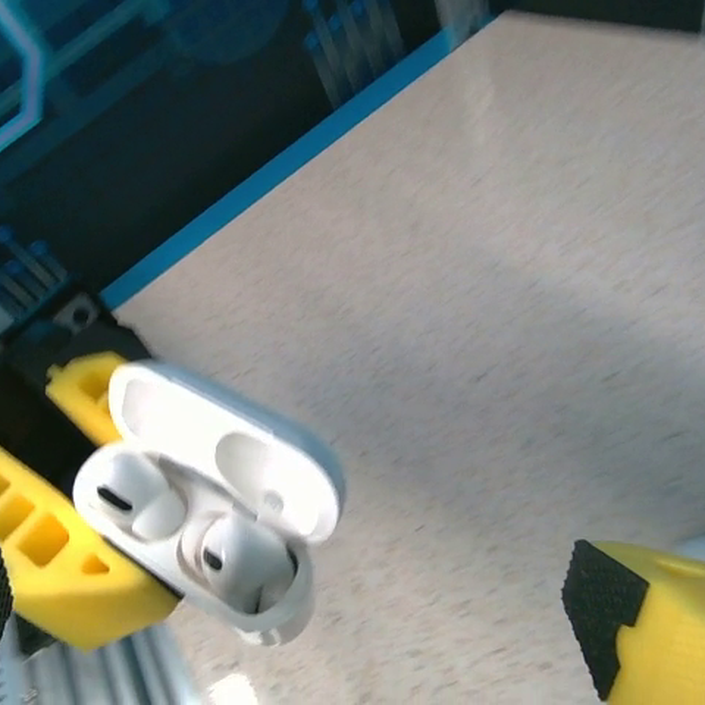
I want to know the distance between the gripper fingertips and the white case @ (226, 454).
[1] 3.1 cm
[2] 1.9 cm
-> [1] 3.1 cm
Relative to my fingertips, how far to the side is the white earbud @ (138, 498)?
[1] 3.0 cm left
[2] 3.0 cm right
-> [1] 3.0 cm left
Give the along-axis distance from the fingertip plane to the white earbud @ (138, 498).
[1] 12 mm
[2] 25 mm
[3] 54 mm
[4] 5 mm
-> [2] 25 mm
